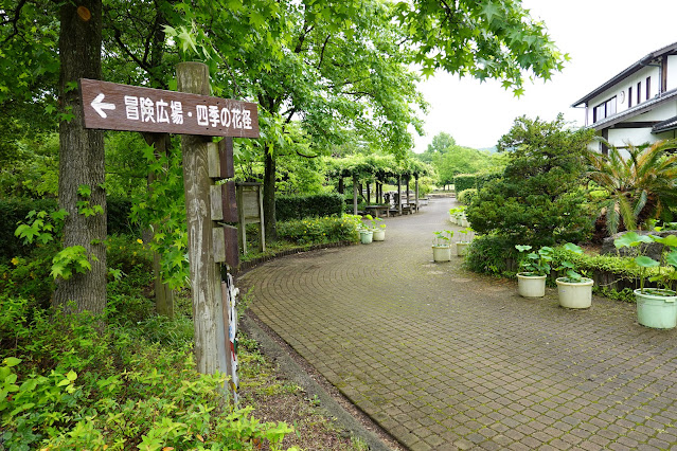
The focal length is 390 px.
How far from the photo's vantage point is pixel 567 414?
3.42 metres

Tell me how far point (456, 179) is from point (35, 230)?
1876 inches

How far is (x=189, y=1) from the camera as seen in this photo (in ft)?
13.7

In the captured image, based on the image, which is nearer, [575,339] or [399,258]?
[575,339]

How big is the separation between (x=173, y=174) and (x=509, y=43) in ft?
11.9

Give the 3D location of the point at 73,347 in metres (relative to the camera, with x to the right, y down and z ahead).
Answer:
(-2.00, 0.92, 2.92)

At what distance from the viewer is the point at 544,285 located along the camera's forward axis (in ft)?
23.2

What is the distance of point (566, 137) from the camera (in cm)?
789

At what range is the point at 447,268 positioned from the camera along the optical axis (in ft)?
32.1

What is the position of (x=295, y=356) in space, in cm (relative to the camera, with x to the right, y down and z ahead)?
(-55, 165, 489)

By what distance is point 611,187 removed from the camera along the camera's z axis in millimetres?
10117

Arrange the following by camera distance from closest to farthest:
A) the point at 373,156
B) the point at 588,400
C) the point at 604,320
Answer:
1. the point at 588,400
2. the point at 604,320
3. the point at 373,156

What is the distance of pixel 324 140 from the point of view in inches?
428

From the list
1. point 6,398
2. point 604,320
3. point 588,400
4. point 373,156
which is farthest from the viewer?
point 373,156

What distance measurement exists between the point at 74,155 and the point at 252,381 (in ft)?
9.69

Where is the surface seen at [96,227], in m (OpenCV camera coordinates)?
(-2.60, 0.02, 4.16)

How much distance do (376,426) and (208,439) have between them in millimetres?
1688

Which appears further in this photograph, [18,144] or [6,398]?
[18,144]

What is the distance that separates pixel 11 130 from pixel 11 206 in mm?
3760

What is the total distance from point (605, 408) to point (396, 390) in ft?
6.14

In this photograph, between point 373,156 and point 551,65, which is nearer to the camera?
point 551,65

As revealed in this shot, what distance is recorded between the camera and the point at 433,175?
2681 centimetres

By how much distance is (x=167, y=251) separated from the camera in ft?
13.1
